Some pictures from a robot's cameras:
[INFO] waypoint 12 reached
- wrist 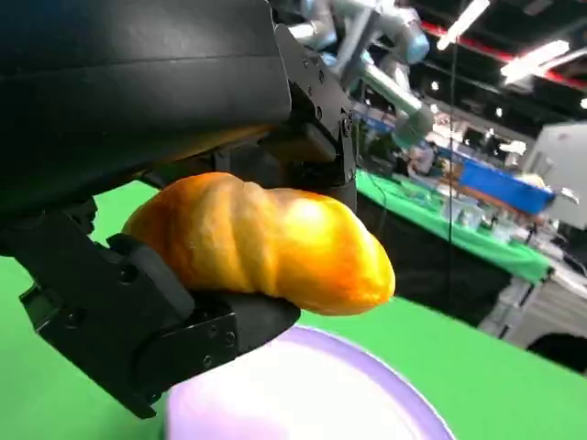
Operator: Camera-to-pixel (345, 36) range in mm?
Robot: 1706 millimetres.
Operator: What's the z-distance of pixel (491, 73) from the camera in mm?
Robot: 4998 millimetres.
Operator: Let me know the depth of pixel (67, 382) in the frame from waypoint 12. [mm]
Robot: 213 millimetres.
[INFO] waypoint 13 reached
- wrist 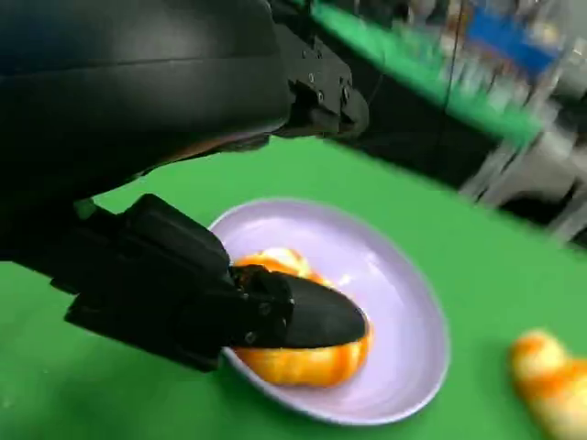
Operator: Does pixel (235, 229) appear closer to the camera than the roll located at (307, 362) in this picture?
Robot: No.
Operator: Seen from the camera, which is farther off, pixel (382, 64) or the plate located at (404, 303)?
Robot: Pixel (382, 64).
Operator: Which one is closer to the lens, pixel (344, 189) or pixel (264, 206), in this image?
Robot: Pixel (264, 206).
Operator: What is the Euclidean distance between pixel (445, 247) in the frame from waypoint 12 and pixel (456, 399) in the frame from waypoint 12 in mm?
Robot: 683 millimetres.
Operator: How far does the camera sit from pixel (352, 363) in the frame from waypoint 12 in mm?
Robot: 315 millimetres.
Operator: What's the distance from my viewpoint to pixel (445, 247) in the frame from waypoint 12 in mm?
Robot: 976 millimetres.
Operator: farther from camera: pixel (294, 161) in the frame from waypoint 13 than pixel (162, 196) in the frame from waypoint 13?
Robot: Yes.
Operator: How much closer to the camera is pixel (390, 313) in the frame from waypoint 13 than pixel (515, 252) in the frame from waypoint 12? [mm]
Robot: 626 millimetres.
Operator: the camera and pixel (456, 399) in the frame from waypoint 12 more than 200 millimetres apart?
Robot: Yes.
